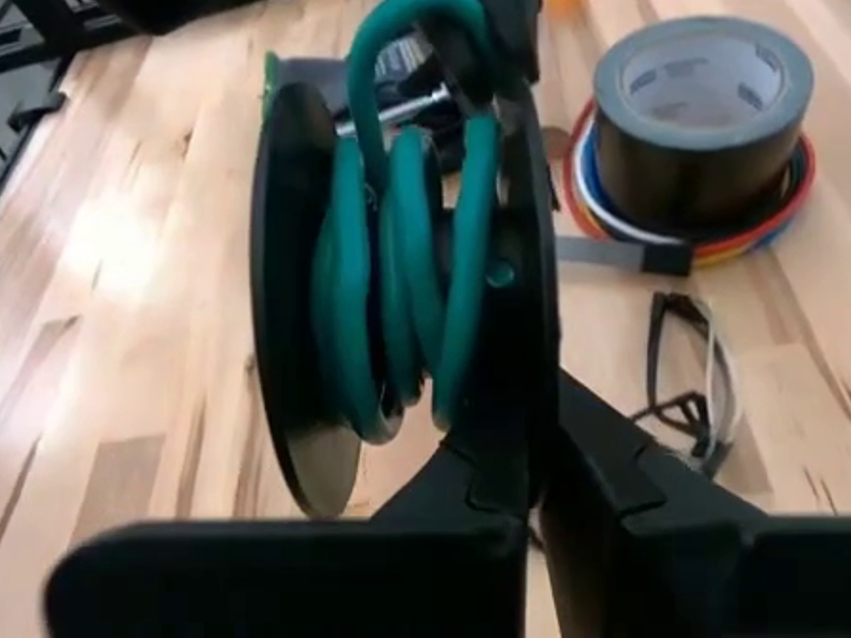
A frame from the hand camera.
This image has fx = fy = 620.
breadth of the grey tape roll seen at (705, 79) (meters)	0.095
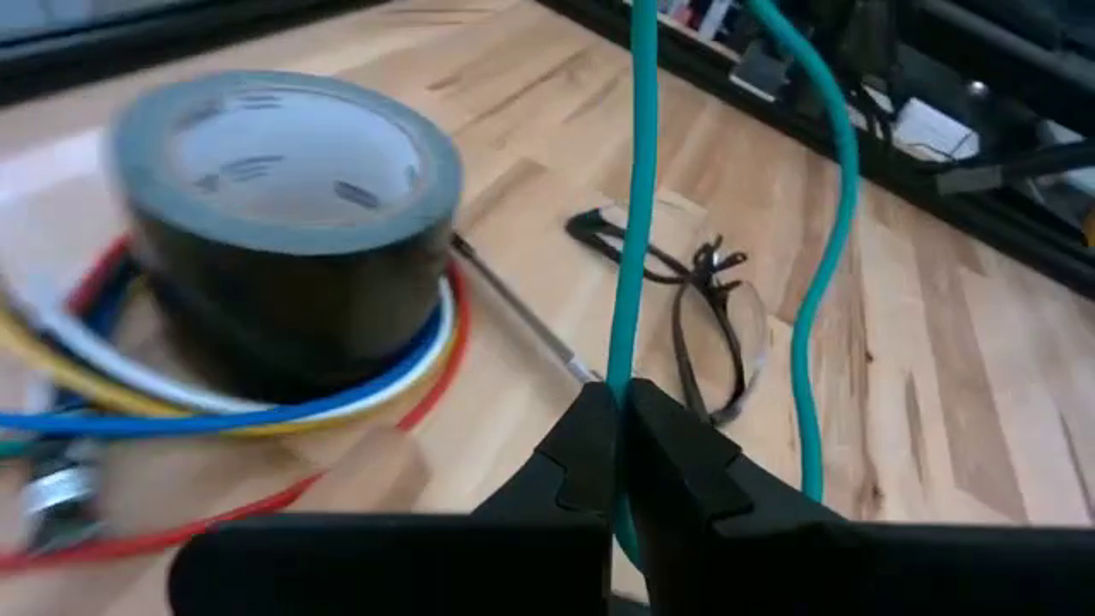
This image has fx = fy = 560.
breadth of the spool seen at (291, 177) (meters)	0.099
